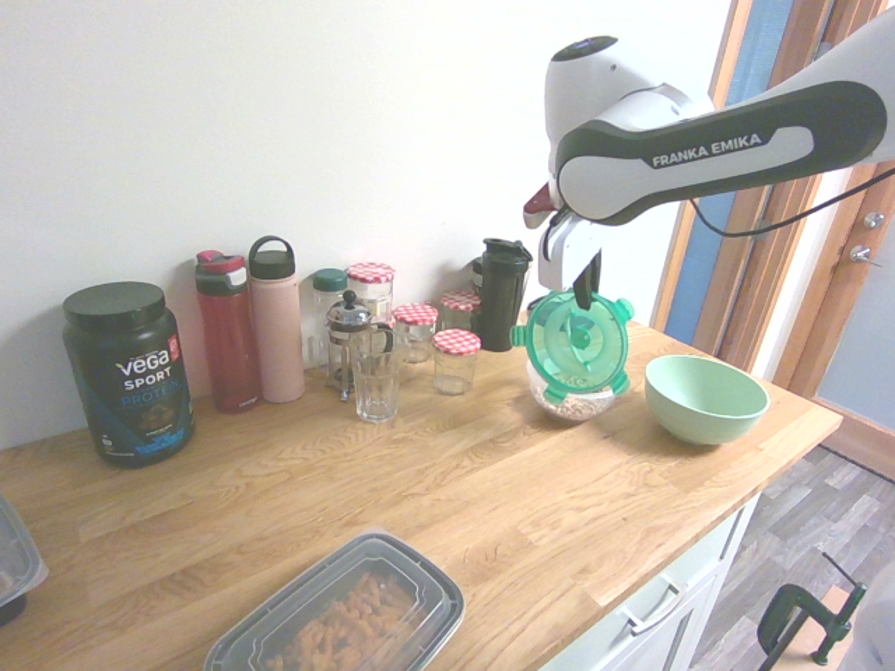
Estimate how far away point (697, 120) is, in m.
0.422
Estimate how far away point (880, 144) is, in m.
0.365
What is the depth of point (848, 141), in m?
0.363
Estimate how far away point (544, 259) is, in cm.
65.0
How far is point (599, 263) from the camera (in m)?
0.748
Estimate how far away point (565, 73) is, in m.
0.548
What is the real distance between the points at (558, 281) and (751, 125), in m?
0.292
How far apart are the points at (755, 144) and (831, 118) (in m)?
0.046
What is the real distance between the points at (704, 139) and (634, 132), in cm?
6.7
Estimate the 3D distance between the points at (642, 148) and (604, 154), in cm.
3.3
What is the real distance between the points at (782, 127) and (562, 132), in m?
0.243
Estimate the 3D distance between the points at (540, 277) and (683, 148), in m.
0.264
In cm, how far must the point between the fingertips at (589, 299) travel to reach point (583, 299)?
1.2
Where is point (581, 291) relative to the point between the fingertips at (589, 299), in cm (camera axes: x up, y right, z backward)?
1.1, -1.7, 1.9
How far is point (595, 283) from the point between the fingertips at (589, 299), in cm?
4.0
